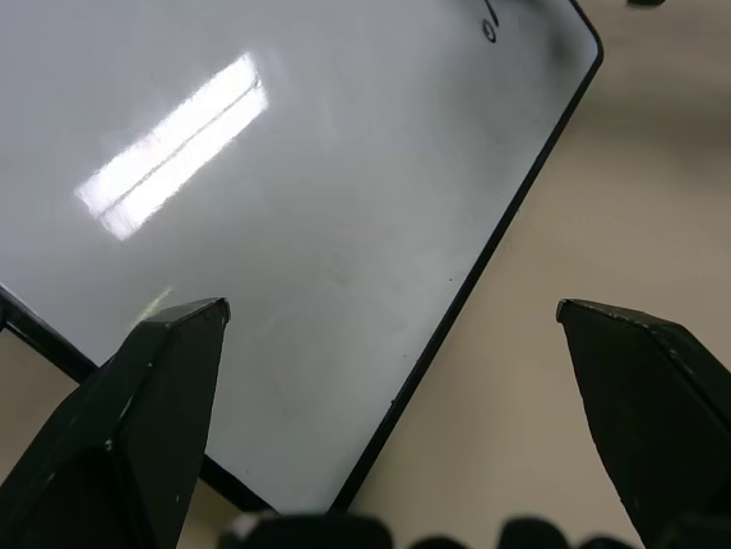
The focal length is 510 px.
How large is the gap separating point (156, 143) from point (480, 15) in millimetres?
148

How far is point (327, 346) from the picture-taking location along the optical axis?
13.9 centimetres

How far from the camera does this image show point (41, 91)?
11.4cm

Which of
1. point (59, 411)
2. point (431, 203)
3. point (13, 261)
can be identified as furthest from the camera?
point (431, 203)

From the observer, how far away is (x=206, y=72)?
13.7 cm

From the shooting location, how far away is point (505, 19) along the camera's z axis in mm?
216

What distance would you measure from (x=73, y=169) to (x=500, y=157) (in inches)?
5.75

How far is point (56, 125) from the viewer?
0.114m

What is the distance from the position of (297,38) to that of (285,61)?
0.011 meters

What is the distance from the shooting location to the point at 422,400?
0.157 m

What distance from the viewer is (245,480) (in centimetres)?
12.0

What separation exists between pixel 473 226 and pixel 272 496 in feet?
0.360

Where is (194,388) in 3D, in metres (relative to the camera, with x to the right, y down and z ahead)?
(-0.028, 0.019, 0.081)

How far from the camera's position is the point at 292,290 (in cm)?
13.8

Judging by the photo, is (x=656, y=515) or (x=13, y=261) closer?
(x=656, y=515)

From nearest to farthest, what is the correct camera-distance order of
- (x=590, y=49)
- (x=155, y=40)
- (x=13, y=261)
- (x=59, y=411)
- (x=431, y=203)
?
(x=59, y=411) < (x=13, y=261) < (x=155, y=40) < (x=431, y=203) < (x=590, y=49)

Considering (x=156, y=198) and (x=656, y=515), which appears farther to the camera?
(x=156, y=198)

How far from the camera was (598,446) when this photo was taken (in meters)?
0.089

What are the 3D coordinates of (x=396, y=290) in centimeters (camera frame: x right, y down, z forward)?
(0.9, 0.5, 15.5)

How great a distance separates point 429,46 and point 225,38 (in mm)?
80

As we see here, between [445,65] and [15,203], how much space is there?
0.149 m

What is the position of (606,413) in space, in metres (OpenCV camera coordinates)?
(0.042, 0.024, 0.087)

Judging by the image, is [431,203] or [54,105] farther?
[431,203]
